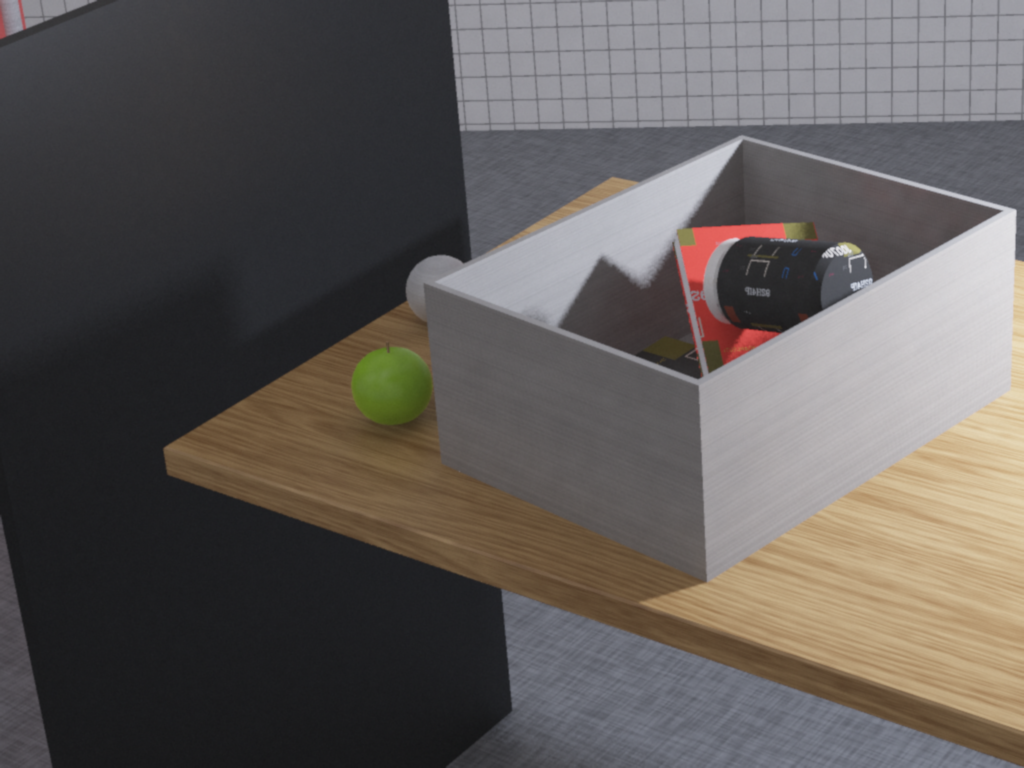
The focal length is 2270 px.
The jar near x=780, y=280 and the point at x=727, y=81 differ in depth, and the closer of them is the jar near x=780, y=280.
The point at x=781, y=284 and the point at x=356, y=303 differ in depth, and the closer of them is the point at x=781, y=284.
The point at x=129, y=70 and the point at x=893, y=527 differ in depth, and the closer of them is the point at x=893, y=527.
As far as I can tell, the point at x=513, y=414 is 1.83 m from the camera.
